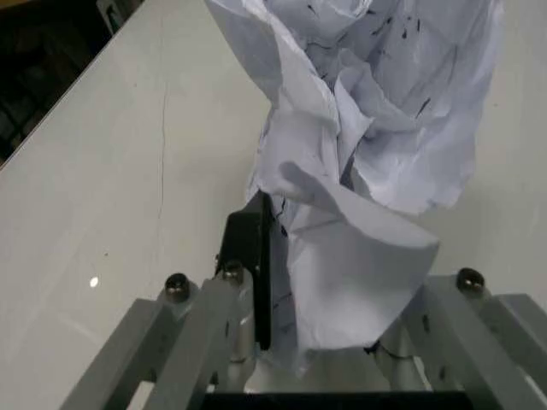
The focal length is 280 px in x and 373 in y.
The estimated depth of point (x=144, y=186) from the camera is 17 cm.
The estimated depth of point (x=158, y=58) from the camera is 24 cm.
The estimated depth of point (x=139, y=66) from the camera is 24 cm.
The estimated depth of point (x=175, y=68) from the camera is 23 cm.
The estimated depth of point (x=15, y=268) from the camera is 17 cm.
